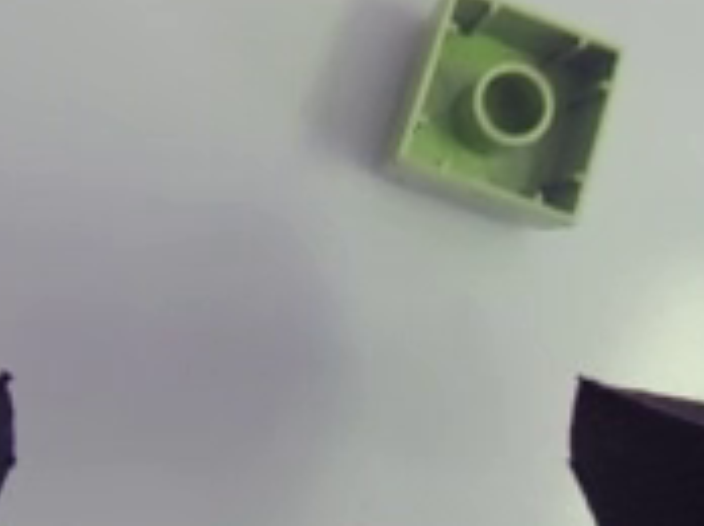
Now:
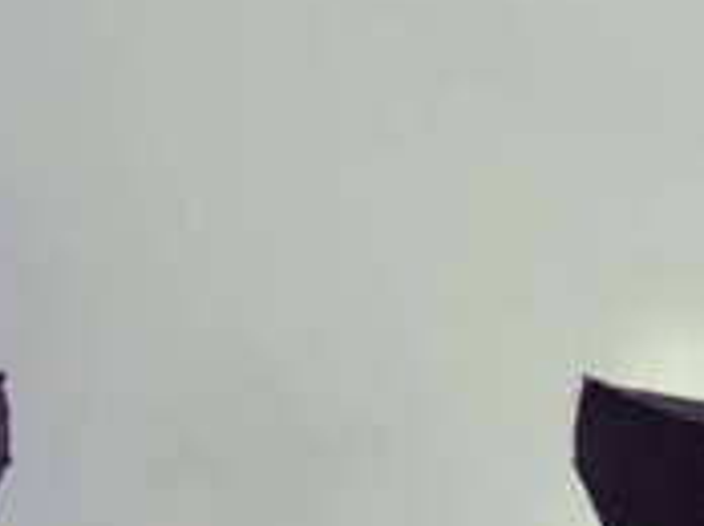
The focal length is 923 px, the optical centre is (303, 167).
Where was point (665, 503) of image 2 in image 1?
on the gripper
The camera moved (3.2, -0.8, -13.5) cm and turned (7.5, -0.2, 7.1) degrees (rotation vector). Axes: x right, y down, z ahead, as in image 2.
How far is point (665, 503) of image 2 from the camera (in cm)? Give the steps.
In image 1: it moves with the camera, so can't triangulate
Depth ≈ 8.3 cm
